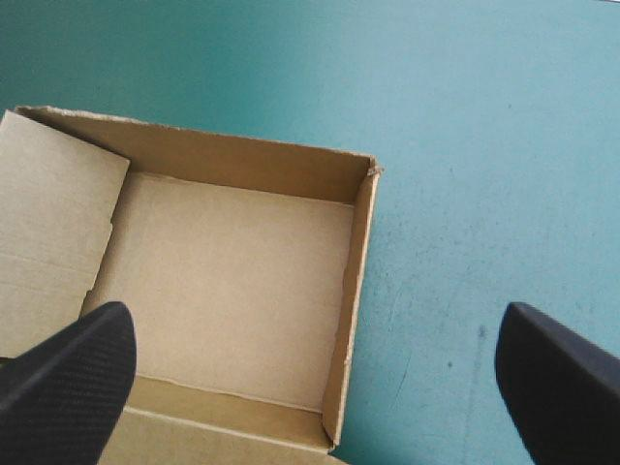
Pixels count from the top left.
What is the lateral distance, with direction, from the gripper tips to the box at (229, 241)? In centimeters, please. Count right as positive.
-7.4

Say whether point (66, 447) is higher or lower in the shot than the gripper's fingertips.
lower

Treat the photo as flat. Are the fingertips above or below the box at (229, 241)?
below

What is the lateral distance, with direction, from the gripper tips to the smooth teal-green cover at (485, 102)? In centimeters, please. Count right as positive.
16.5

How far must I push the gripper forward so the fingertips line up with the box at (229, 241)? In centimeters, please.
28.7

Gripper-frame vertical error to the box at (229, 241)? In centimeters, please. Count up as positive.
-10.5

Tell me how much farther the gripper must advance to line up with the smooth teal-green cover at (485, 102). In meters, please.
0.361

